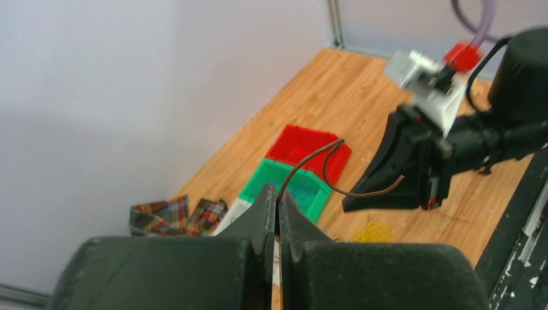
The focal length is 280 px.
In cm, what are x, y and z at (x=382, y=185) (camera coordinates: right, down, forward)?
(10.9, 2.9, 29.2)

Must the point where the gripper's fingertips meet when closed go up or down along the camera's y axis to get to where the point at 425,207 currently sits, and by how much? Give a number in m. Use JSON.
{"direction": "down", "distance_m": 0.034}

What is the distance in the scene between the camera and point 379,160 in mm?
296

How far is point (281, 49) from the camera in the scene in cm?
90.8

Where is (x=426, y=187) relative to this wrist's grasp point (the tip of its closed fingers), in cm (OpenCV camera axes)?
(14.7, 1.1, 12.5)

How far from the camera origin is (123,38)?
58.1 centimetres

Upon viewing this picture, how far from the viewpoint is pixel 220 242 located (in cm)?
3.4

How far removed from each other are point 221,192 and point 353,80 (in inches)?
21.28

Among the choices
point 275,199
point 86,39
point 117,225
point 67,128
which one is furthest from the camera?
point 117,225

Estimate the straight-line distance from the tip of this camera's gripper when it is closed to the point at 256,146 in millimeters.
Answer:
706

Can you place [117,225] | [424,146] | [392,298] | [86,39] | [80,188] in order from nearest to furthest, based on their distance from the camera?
[392,298]
[424,146]
[86,39]
[80,188]
[117,225]

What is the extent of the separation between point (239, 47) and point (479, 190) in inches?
27.16

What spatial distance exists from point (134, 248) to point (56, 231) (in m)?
0.794

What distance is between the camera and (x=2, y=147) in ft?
1.678

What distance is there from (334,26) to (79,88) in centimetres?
84.7

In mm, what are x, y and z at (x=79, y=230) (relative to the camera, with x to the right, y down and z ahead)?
(-485, 176, 670)

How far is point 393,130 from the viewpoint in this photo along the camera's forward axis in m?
0.278

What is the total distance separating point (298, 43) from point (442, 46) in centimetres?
45.1

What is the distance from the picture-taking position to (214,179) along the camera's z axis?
81.9 cm

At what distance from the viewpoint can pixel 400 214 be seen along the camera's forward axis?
597 mm

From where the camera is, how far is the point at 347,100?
2.796 ft

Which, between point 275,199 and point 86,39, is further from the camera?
point 86,39

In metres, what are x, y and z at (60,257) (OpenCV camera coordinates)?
(-0.526, 0.239, 0.663)

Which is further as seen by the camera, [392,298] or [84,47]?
[84,47]

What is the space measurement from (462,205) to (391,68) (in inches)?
18.18

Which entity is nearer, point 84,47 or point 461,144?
point 461,144

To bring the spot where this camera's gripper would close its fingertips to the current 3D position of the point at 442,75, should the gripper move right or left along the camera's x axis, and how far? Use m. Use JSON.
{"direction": "right", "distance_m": 0.130}
